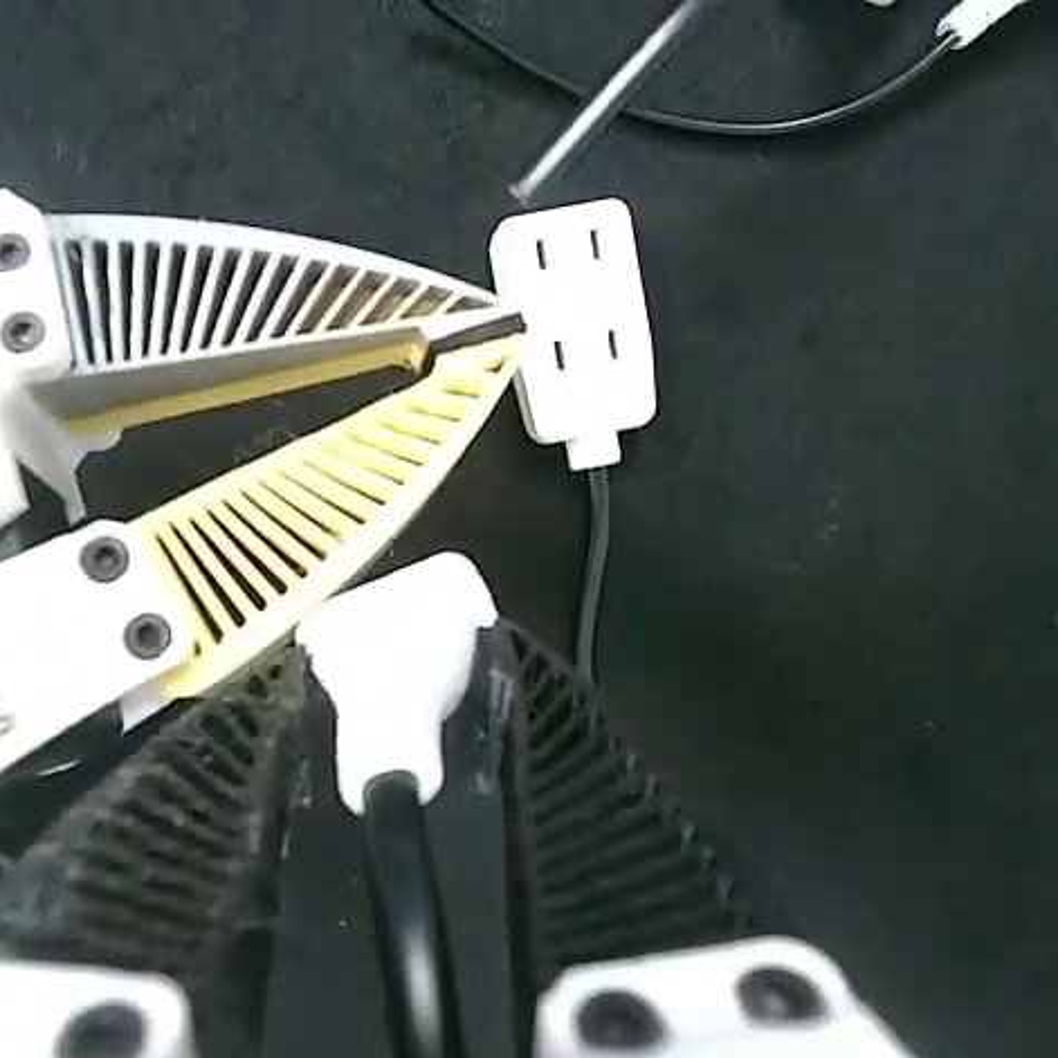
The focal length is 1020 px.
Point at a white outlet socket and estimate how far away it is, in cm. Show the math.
Location: (578, 317)
Edge pixels: (556, 209), (601, 466)
Size in the image = √((601 − 556)² + (466 − 209)²) = 261 px
Physical size ≈ 5.5 cm
Depth = focal length × physical size ÷ size in the image = 1020 × 5.5 ÷ 261 = 21.5 cm
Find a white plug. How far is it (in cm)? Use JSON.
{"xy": [396, 643], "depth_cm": 12.9}
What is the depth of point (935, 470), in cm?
24.7
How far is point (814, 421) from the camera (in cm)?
24.6
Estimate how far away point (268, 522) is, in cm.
12.7
